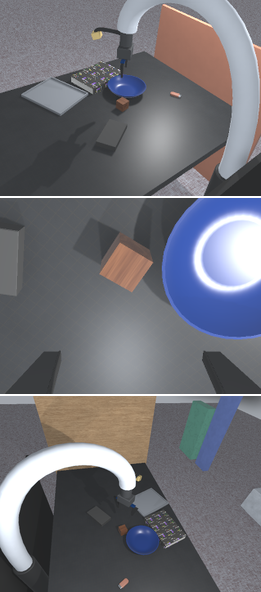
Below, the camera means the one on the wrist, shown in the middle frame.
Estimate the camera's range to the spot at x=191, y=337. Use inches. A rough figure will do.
Estimated at 14 inches.
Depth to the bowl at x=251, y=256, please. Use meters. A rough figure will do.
The bowl at x=251, y=256 sits about 0.31 meters away.
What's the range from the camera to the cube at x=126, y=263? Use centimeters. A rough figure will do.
Somewhere near 27 centimeters.
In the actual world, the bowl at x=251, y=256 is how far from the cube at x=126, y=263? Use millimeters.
Straight line: 136 millimeters.
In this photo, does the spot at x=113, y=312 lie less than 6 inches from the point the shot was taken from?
no
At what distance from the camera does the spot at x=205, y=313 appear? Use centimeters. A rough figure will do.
Depth: 32 centimeters.
